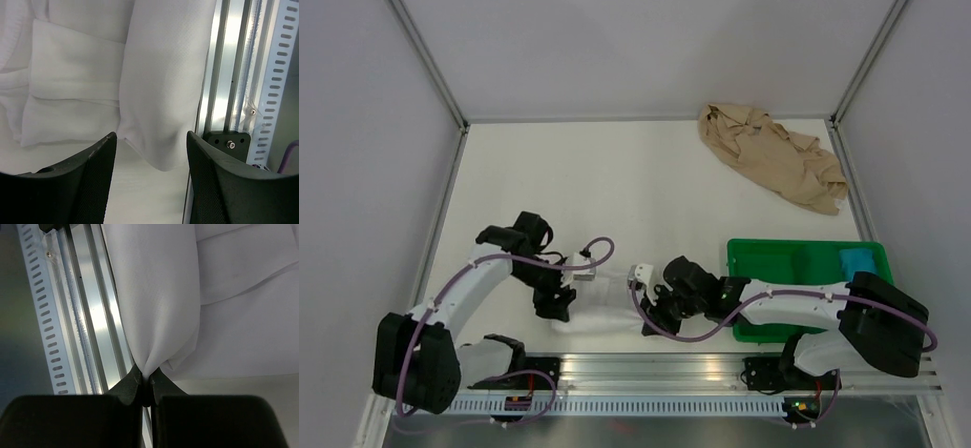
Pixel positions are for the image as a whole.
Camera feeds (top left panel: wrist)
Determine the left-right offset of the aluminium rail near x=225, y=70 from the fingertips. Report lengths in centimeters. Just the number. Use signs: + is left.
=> -9.4
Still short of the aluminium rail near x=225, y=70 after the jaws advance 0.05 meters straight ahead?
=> yes
